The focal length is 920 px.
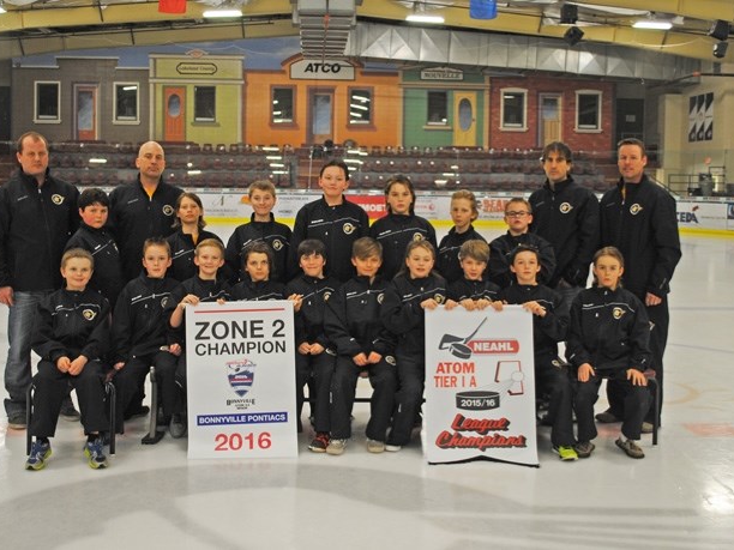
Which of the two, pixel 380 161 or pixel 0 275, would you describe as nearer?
pixel 0 275

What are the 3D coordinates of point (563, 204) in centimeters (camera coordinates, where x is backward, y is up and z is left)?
(-596, 46, -126)

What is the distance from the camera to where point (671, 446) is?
17.6 feet

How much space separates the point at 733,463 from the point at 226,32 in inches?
1096

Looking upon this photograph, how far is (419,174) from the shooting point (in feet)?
88.7

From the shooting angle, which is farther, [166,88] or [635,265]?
[166,88]

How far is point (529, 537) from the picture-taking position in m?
3.89

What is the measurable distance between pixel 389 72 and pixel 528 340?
26762 mm

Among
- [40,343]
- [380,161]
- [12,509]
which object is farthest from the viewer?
[380,161]

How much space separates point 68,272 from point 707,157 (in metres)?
25.5

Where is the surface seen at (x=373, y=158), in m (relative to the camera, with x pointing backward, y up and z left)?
(-26.55, 3.35, -0.19)

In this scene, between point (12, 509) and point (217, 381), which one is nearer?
point (12, 509)

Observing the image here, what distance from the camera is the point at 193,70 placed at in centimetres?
3061

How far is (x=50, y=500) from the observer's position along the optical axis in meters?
4.28

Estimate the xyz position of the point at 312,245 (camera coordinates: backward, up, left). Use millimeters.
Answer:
(-5456, 178, 324)

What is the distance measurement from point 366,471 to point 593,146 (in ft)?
96.9

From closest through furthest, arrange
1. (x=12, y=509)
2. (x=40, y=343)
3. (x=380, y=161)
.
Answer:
(x=12, y=509), (x=40, y=343), (x=380, y=161)

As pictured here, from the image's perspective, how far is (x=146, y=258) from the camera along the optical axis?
17.7 ft

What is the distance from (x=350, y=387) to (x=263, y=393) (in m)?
0.49

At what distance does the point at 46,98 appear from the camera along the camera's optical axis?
31063 mm

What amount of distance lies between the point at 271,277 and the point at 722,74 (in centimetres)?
2756

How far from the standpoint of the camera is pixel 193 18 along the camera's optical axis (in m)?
28.1

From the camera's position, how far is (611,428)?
19.2ft
